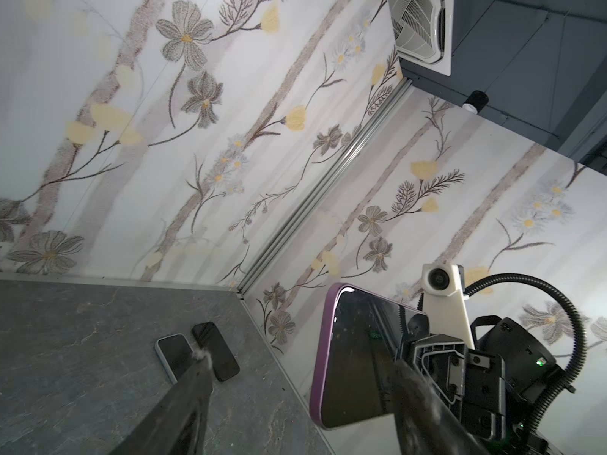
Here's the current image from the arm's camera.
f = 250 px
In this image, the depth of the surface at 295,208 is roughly 97 centimeters.
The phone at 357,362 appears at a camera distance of 15 centimeters.
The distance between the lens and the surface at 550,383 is 27 centimeters.
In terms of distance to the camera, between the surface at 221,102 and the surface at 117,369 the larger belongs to the surface at 221,102.
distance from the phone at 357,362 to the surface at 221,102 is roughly 57 centimeters
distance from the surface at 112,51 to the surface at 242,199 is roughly 43 centimeters
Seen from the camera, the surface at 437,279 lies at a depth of 28 centimeters.
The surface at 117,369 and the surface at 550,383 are 62 centimeters apart.
